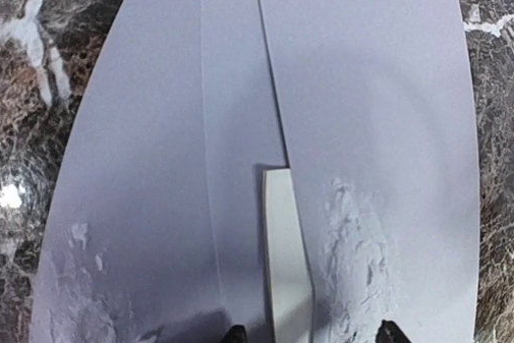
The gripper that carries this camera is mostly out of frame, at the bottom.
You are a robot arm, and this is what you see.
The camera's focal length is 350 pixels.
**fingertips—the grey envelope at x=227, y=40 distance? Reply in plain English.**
The distance from the fingertips to the grey envelope at x=227, y=40 is 3.5 inches.

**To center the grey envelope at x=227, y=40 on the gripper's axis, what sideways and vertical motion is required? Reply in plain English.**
In the tool frame, pointing the fingers straight at the grey envelope at x=227, y=40 calls for a shift of 1.0 inches left and 3.1 inches up.

